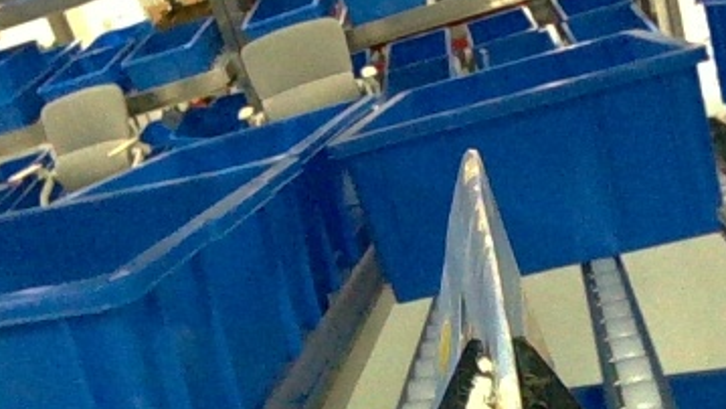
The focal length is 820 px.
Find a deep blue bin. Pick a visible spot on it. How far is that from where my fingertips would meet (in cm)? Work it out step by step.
Where the fingertips would meet: pixel (492, 369), depth: about 10.0 cm
Deep blue bin: pixel (589, 132), depth: about 73.7 cm
Ahead = object depth - fingertip depth = 73.7 - 10.0 = 63.7 cm
Right of the fingertips: about 14.2 cm
Down from the fingertips: about -7.0 cm
Total distance = sqrt(ahead^2 + right^2 + down^2) = sqrt(63.7^2 + 14.2^2 + (-7.0)^2) = 65.6 cm
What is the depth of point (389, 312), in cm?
79.6
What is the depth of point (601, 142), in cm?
73.9
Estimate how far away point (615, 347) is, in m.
0.588
